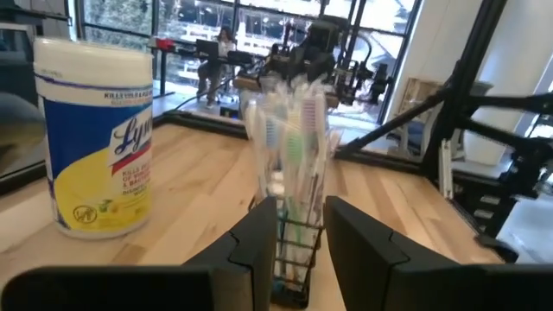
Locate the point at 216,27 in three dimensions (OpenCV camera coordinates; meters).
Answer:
(-0.961, -2.037, 4.332)

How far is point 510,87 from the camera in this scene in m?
3.53

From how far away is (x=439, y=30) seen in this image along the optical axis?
400.7 cm

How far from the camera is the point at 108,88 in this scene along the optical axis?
0.27 meters

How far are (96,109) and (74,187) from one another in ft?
0.30

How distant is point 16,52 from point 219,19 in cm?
252.9

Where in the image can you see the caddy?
[289,251]

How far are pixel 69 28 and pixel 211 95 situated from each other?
7.125 feet

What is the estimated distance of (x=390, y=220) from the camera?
0.49 meters

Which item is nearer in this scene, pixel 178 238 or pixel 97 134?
pixel 97 134

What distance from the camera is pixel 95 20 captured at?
4.48 metres

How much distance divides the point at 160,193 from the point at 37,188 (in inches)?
6.46

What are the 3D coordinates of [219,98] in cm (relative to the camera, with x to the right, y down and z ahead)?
(-89.0, -91.8, 427.3)

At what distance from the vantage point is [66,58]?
0.816 ft

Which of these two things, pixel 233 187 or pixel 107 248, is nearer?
pixel 107 248

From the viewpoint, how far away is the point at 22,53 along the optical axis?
10.474 feet

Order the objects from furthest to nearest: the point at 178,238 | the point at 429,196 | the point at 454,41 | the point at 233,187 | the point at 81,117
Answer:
the point at 454,41 > the point at 429,196 > the point at 233,187 > the point at 178,238 > the point at 81,117

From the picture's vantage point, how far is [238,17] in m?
4.26
